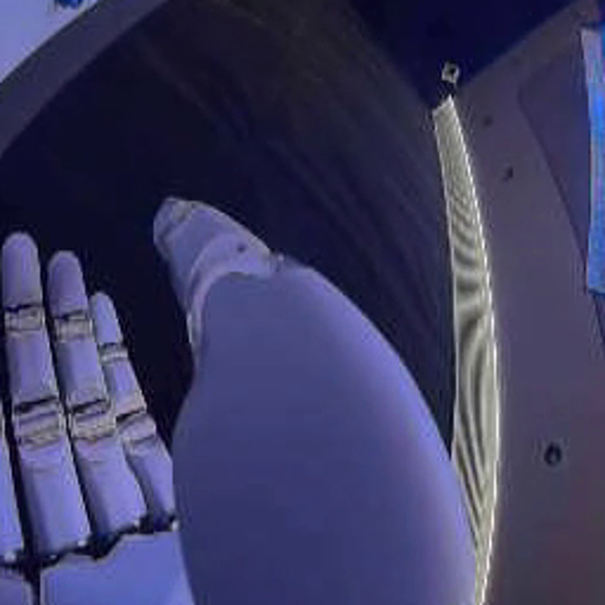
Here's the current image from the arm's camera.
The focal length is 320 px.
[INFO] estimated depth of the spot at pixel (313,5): 5 ft
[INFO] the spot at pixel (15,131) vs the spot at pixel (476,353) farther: The spot at pixel (476,353)
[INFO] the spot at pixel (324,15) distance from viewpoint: 5 ft
